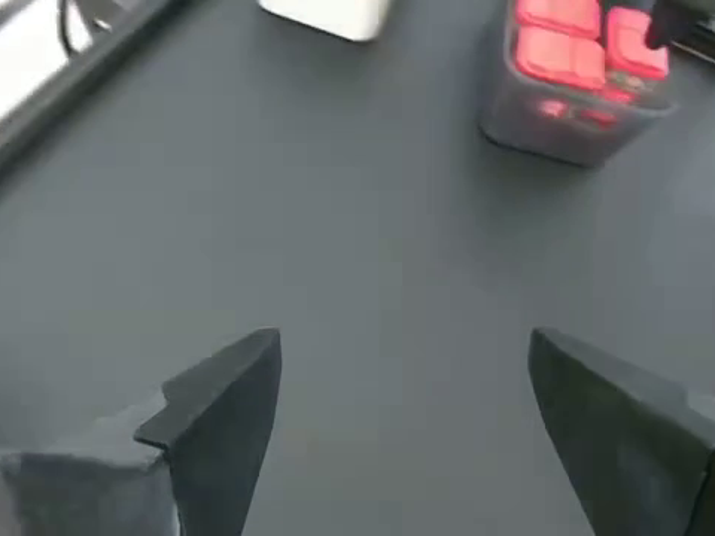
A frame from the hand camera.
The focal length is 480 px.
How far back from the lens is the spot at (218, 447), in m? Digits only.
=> 0.072
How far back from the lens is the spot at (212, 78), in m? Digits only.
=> 0.427
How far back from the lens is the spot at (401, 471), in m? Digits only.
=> 0.316
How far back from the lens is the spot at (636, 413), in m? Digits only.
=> 0.071
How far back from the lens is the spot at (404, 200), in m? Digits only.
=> 0.400
